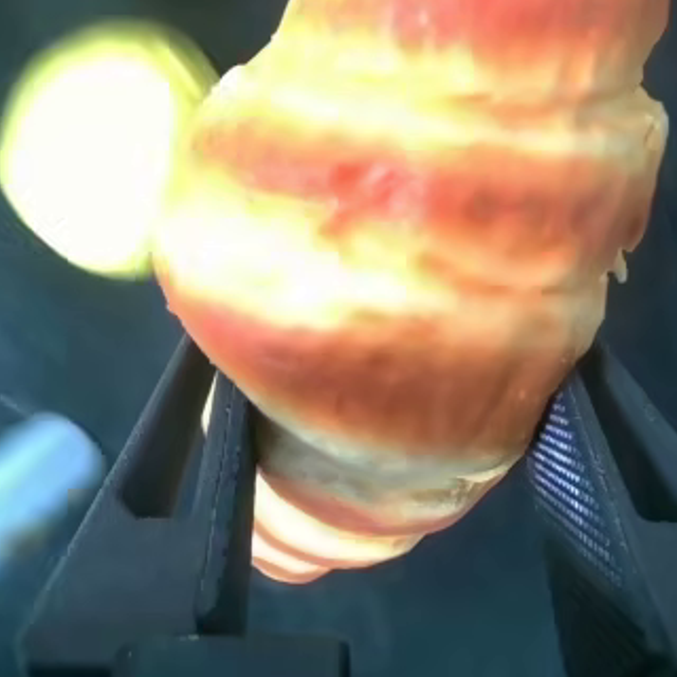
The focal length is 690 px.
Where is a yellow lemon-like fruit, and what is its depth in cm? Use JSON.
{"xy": [111, 92], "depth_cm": 20.4}
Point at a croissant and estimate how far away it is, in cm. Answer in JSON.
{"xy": [411, 193], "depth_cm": 7.4}
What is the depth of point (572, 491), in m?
0.087
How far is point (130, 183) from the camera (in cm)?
21.1
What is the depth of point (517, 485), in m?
0.267
